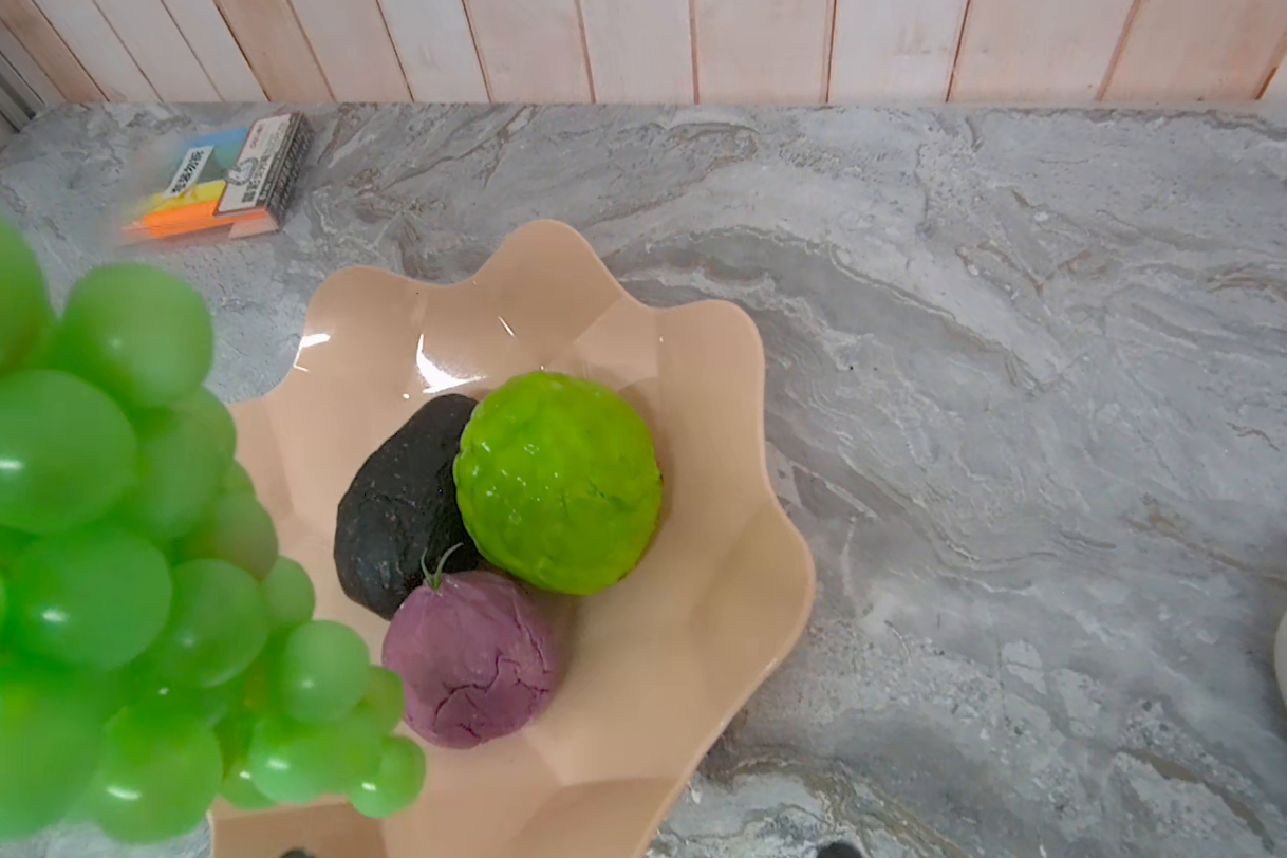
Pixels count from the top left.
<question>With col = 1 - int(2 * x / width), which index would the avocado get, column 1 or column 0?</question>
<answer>column 1</answer>
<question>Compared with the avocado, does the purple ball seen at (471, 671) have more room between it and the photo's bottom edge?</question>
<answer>no</answer>
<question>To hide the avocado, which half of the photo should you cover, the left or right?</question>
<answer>left</answer>
